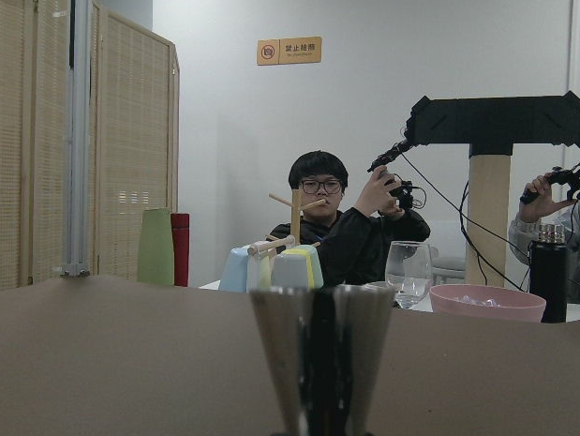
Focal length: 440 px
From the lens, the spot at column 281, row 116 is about 2.62 m away.
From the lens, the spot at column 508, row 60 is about 2.32 m away.
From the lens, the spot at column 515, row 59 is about 2.31 m away.
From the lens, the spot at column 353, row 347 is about 0.12 m away.
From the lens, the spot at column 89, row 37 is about 0.78 m away.
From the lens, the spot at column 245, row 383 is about 0.38 m away.
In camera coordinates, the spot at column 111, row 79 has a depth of 1.62 m.
